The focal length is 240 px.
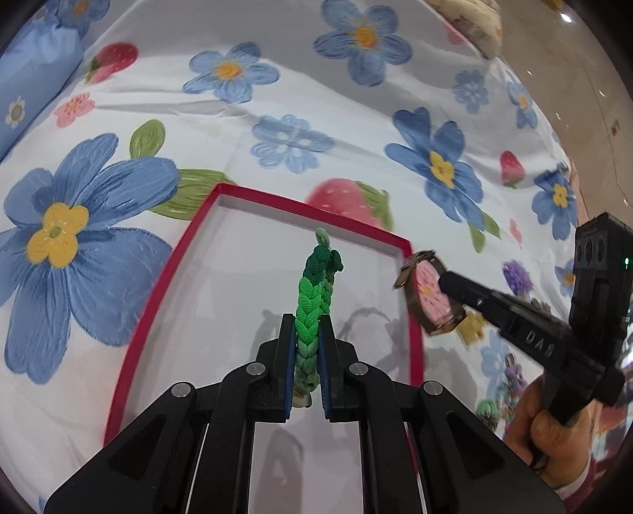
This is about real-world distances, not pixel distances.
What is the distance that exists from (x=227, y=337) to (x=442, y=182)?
43.9cm

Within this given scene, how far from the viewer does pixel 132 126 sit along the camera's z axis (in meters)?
0.225

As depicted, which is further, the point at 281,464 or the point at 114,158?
the point at 114,158

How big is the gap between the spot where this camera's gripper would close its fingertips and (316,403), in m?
0.079

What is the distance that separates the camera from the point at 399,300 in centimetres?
23.6

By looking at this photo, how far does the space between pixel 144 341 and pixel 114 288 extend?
5.3 centimetres

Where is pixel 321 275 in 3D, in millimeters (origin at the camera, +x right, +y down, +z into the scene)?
(8, 8, 121)

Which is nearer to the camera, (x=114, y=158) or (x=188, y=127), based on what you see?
(x=114, y=158)

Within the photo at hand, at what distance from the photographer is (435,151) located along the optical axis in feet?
1.359

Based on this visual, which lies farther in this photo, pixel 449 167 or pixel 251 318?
pixel 449 167

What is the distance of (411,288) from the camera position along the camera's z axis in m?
0.144

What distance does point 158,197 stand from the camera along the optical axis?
201mm

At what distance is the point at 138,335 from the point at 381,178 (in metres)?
0.334

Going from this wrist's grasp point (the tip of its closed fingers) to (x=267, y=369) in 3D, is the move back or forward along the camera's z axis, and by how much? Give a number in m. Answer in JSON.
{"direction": "back", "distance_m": 0.057}

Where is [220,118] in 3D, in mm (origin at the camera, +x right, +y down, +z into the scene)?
(-115, -192, 276)

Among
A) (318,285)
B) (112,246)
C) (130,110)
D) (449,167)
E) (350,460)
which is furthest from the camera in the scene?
(449,167)

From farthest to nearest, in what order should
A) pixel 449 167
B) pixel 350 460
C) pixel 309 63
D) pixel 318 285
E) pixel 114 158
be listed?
pixel 449 167 > pixel 309 63 > pixel 114 158 > pixel 350 460 > pixel 318 285

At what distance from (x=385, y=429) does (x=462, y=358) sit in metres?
0.242

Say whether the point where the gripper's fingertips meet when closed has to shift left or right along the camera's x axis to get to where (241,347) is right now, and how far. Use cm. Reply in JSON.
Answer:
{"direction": "left", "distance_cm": 4.7}

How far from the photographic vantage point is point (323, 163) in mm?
306

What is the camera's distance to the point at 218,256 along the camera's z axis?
0.205 metres

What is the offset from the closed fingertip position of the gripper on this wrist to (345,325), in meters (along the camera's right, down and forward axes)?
(0.036, 0.022, 0.075)

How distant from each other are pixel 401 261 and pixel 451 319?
127 millimetres

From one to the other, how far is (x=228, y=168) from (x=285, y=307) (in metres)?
0.173

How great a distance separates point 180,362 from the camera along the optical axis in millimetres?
148

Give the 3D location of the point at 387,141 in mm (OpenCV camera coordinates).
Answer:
(145, -208, 373)

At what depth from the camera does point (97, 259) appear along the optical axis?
6.04 inches
